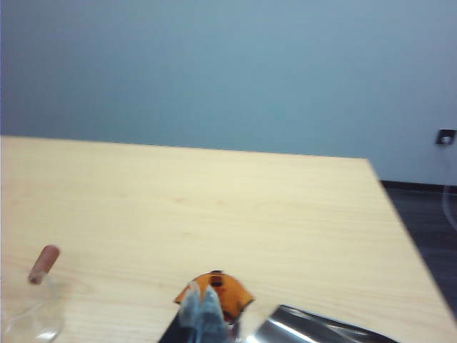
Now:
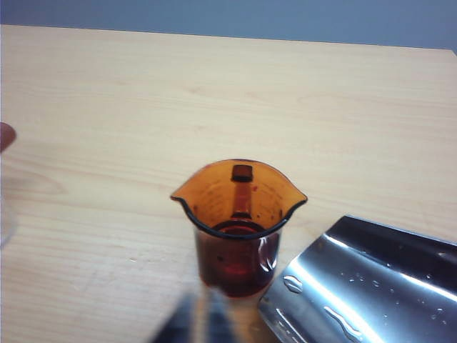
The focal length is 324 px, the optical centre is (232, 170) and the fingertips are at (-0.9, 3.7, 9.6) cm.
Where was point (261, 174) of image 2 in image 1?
[227, 282]
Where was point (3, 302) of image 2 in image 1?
out of view
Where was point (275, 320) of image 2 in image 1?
out of view
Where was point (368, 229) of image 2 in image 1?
[296, 314]
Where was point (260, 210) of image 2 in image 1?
[228, 305]
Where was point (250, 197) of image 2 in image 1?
[222, 297]
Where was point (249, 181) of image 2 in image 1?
[221, 286]
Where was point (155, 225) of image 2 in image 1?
[159, 315]
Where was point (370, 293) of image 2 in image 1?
out of view
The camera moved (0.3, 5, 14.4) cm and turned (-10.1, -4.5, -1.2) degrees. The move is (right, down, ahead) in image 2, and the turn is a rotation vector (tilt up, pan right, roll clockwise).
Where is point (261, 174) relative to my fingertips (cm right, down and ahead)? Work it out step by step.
In image 1: (227, 282)
Lens distortion: small
Without the rotation = (227, 282) rotated by (10.1, 4.5, 1.2) degrees = (251, 221)
Parallax in y = 221 - 174 = 47 px
Pixels from centre = 221 - 170 = 51 px
Depth = (focal length * move down - pixels from centre * move ahead) / parallax = (324 * 5 - 51 * 14.4) / 47 = (1620 - 734.4) / 47 = 885.6 / 47 = 18.8 cm
Right of the camera = (x - centre x) * depth / focal length = (261 - 232) * 18.8 / 324 = 1.7 cm
Down from the camera = (y - centre y) * depth / focal length = (174 - 170) * 18.8 / 324 = 0.2 cm
From the fingertips = (right, down, depth) - fingertips = (1.7, 0.2, 18.8) - (-0.9, 3.7, 9.6) = (2.6, -3.5, 9.2) cm
Between the fingers? no
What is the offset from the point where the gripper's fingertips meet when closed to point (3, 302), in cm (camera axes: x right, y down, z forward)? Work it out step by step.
In image 1: out of view, so can't triangulate
Depth by eye ~ 18.8 cm
Right of the camera = (x - centre x) * depth / focal length = (3 - 232) * 18.8 / 324 = -13.3 cm
Down from the camera = (y - centre y) * depth / focal length = (302 - 170) * 18.8 / 324 = 7.7 cm
From the fingertips = (right, down, depth) - fingertips = (-13.3, 7.7, 18.8) - (-0.9, 3.7, 9.6) = (-12.4, 4.0, 9.2) cm
Between the fingers? no
